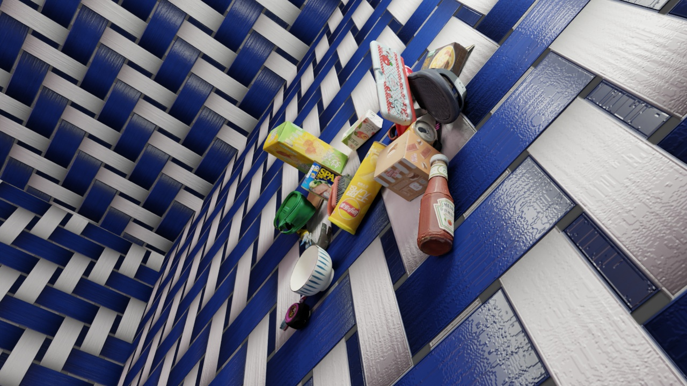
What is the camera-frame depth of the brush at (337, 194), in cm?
123.4
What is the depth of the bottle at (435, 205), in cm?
85.7
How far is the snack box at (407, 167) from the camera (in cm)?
97.0
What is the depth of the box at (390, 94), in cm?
106.2
